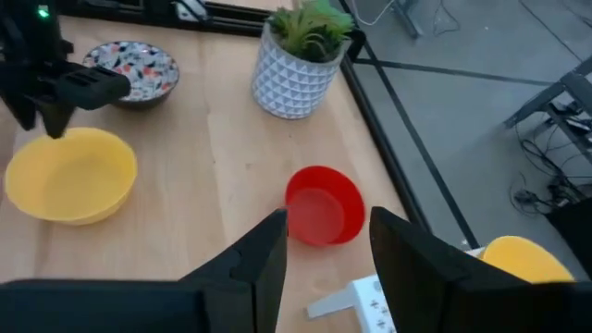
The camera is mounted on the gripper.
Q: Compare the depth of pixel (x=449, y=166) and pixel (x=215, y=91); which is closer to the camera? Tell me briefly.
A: Going with pixel (x=215, y=91).
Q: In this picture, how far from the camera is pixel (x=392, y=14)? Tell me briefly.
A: Looks like 287.4 centimetres.
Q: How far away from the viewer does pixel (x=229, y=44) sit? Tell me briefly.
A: Around 58.8 centimetres.
